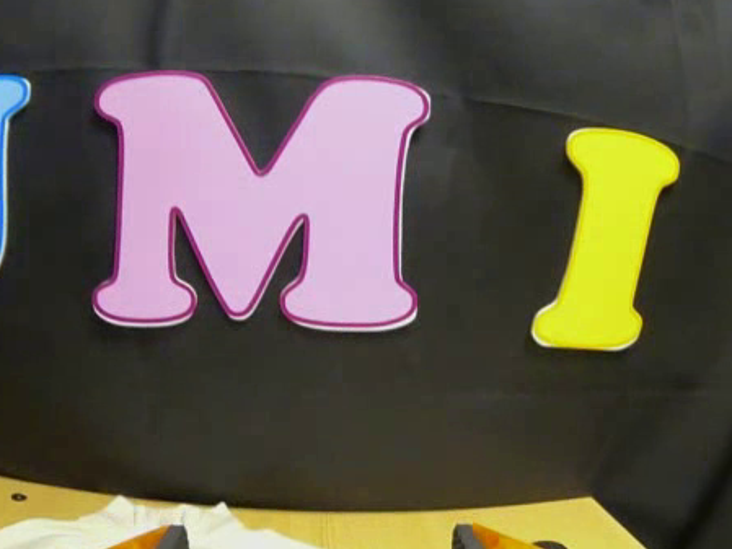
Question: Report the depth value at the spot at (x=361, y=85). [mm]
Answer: The camera is 558 mm from the spot at (x=361, y=85).

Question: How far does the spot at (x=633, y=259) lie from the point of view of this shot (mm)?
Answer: The spot at (x=633, y=259) sits about 637 mm away.

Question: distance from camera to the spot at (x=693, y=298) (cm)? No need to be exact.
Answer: It's roughly 66 cm from the lens.

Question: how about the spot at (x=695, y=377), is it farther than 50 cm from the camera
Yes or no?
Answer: yes

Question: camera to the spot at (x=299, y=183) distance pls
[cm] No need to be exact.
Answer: 56 cm or so.

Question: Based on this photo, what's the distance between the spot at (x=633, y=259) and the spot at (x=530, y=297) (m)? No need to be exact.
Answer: Best guess: 0.16 m.

